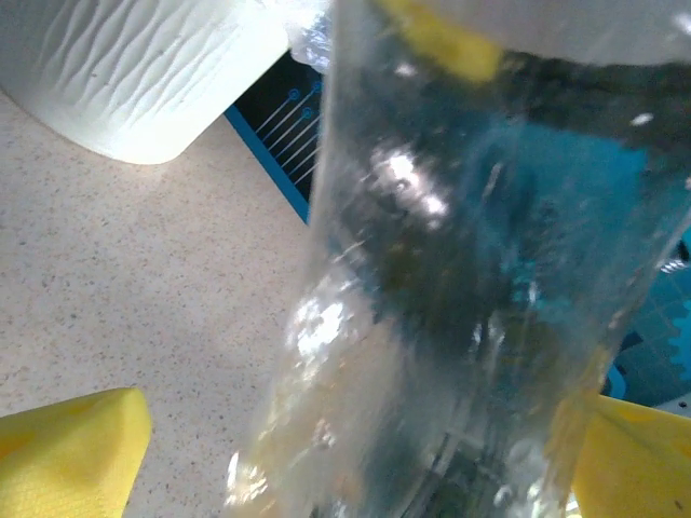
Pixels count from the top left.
1. Estimate the camera's range to pixel (164, 436). In cm, please. No need to be exact. Say it as you would aloud.
thirty-two centimetres
2. I'm checking: pixel (67, 378) further than 50 centimetres from the camera? Write 1 for yes and 0 for no.
0
3. please estimate depth for pixel (240, 345)
In cm, please. No need to be exact. Say it as you would aloud.
forty-two centimetres
